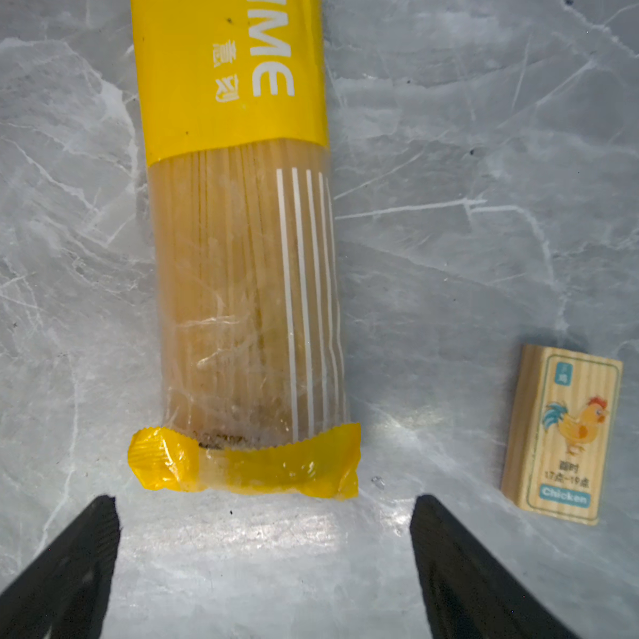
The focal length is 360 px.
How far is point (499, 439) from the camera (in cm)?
15.3
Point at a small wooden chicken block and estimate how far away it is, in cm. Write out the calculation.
Pixel: (567, 384)
Endpoints: (547, 514), (574, 352)
Span in pixels = √((574 - 547)² + (514 - 352)²) = 164 px
Real span ≈ 5.9 cm
Depth = focal length · real span / span in pixels = 360 · 5.9 / 164 = 13.0 cm
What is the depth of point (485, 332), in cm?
15.5
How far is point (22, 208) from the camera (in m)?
0.17
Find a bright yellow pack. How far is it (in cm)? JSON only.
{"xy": [255, 431], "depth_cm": 12.2}
